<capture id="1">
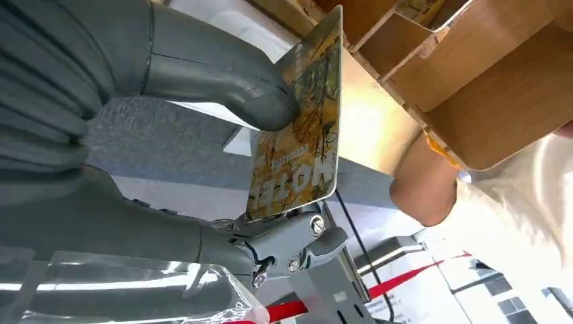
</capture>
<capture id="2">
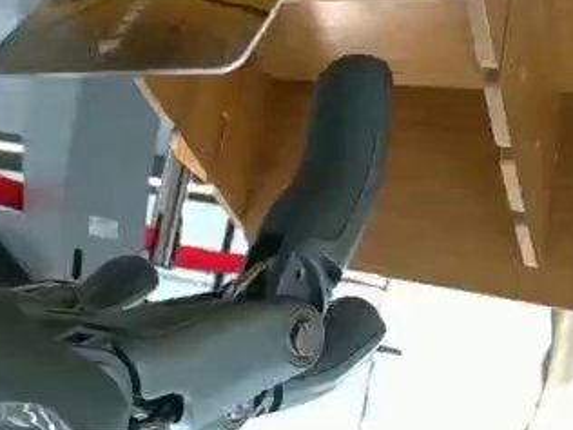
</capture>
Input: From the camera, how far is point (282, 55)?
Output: approx. 284 mm
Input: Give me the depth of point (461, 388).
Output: approx. 699 mm
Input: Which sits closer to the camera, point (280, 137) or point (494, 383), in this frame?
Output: point (280, 137)
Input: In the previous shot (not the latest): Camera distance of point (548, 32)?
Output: approx. 191 mm
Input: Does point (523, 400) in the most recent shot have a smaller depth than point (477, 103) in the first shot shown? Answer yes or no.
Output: no
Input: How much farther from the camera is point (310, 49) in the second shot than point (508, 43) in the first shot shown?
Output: 74 mm
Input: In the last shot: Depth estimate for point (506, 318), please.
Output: approx. 678 mm
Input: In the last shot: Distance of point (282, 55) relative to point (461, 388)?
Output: approx. 486 mm
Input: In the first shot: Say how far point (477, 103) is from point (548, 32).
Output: approx. 57 mm
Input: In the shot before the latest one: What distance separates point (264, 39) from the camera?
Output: approx. 196 mm
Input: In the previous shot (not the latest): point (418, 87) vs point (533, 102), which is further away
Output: point (418, 87)
